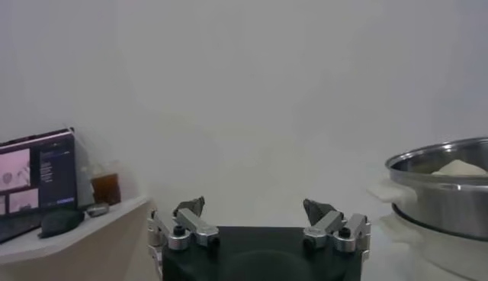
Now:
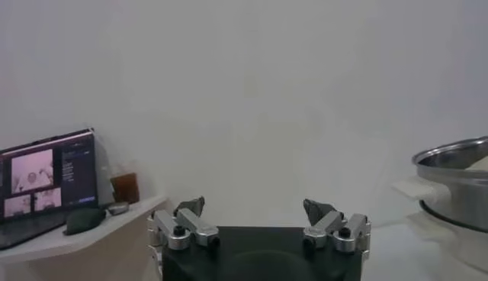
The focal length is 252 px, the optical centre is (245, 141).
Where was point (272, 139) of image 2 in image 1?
[255, 141]
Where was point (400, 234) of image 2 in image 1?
[377, 234]
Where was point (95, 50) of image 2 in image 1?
[76, 47]
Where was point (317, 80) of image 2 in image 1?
[299, 84]
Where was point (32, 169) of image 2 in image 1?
[8, 170]
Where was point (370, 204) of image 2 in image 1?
[350, 205]
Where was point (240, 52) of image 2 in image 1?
[224, 54]
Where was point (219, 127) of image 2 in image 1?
[202, 129]
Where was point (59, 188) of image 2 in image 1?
[36, 189]
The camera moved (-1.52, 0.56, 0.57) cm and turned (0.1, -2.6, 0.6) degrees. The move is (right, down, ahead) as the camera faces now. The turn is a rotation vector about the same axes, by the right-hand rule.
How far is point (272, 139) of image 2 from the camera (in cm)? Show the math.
Same point in image 1: (255, 141)
Lens distortion: small
Corrected for the turn = (255, 141) rotated by (-0.1, 2.6, -0.6) degrees = (266, 141)
Disparity in x = 266 − 272 = -6 px, too small to triangulate
Estimated depth ≈ 71.2 cm
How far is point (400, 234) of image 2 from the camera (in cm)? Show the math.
Same point in image 1: (377, 234)
Lens distortion: small
Corrected for the turn = (377, 234) rotated by (-0.1, 2.6, -0.6) degrees = (393, 235)
Disparity in x = 393 − 400 = -7 px, too small to triangulate
Estimated depth ≈ 60.7 cm
